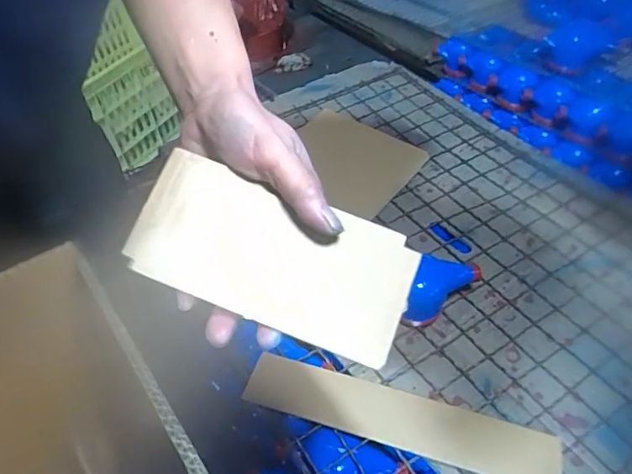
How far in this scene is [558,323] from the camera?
0.681 m

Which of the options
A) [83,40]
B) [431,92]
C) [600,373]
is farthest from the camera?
[431,92]

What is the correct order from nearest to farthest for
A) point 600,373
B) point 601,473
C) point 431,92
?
point 601,473 < point 600,373 < point 431,92

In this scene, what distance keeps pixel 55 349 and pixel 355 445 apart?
13.70 inches

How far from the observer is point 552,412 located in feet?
1.972

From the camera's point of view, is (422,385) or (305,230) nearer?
(305,230)

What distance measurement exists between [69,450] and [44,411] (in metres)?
0.048

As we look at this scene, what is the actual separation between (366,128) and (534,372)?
1.869ft

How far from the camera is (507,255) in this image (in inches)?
30.15

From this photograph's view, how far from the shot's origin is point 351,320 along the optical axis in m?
0.275

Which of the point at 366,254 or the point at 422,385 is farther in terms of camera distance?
the point at 422,385

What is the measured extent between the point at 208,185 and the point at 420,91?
0.884 meters

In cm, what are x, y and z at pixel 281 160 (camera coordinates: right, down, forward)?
(-1.9, -4.3, 27.7)

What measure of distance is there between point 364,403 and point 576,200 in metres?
0.541

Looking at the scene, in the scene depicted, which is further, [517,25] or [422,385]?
[517,25]

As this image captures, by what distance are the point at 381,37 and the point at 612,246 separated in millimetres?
1525

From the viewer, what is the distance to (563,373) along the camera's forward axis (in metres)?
0.628

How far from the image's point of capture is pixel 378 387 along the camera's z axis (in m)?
0.612

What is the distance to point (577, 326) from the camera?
67.7 cm

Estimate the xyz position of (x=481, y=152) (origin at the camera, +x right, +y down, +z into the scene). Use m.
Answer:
(0.319, -0.162, 0.948)

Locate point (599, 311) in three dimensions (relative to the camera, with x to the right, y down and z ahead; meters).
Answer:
(0.392, 0.103, 0.681)

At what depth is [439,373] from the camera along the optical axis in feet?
2.098

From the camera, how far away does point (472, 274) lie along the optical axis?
67.5 cm
